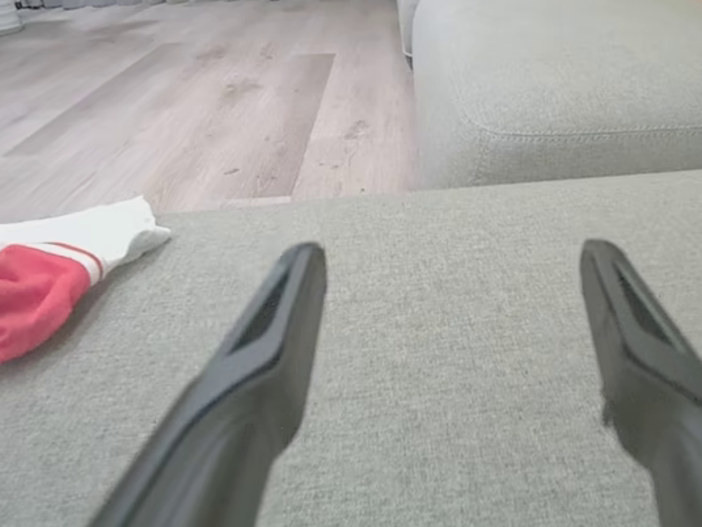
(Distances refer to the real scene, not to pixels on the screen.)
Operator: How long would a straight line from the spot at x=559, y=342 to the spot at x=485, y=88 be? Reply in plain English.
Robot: I'd say 50.8 centimeters.
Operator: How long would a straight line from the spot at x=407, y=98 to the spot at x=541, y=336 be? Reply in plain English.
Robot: I'd say 162.2 centimeters.
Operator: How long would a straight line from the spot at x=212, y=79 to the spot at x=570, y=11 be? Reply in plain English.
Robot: I'd say 143.4 centimeters.
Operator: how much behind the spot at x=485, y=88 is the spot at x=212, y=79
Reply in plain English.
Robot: Roughly 140.8 centimeters.
